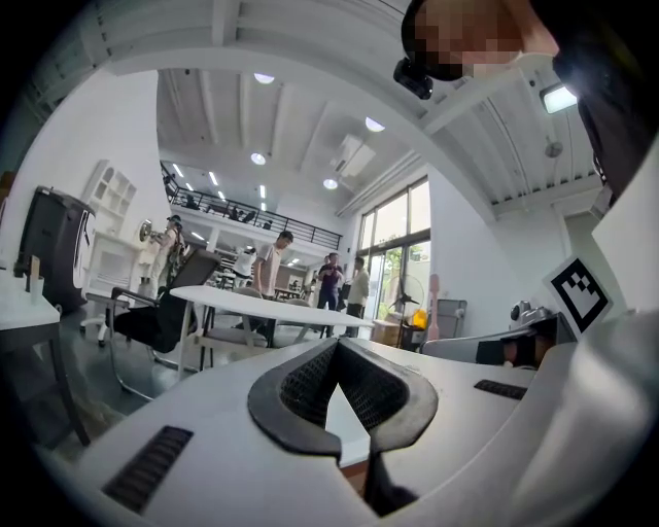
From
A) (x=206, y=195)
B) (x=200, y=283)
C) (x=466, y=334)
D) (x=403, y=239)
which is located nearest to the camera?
(x=200, y=283)

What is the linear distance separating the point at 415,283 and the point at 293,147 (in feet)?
19.43

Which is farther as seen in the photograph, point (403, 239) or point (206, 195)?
point (206, 195)

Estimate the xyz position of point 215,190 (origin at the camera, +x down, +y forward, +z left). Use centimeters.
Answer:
(-283.0, 500.2, 463.2)

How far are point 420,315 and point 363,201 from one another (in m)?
4.42

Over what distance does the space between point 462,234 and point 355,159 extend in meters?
3.65

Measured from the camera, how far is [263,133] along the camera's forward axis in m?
4.30

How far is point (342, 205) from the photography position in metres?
6.69

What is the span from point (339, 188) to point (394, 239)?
144.99 inches

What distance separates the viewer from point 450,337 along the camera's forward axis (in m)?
1.87

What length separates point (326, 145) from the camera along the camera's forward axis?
452.6cm

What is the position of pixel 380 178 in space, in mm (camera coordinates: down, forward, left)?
(-2564, 4319, -1476)

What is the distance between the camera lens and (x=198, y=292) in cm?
64.7

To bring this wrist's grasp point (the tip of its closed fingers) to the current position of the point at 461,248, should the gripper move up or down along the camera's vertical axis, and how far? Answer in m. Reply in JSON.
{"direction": "up", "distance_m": 0.283}

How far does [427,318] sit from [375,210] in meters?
4.34

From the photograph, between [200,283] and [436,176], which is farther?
[436,176]

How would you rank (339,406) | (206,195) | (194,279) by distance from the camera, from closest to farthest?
(339,406) → (194,279) → (206,195)

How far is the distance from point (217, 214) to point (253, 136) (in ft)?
10.59

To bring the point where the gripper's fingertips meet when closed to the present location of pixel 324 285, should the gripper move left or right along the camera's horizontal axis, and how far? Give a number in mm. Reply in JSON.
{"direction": "left", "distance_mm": 165}

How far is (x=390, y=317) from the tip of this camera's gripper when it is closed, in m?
3.35

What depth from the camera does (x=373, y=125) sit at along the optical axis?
113.44 inches

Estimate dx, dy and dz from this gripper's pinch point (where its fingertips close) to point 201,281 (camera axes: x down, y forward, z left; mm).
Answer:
(83, 775, 915)

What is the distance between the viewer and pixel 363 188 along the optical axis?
509.2cm

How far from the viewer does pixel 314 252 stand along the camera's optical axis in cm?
611.5

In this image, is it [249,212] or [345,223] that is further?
[345,223]

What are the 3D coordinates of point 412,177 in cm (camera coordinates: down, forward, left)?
(-244.6, 387.6, -231.2)

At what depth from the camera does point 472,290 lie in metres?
1.88
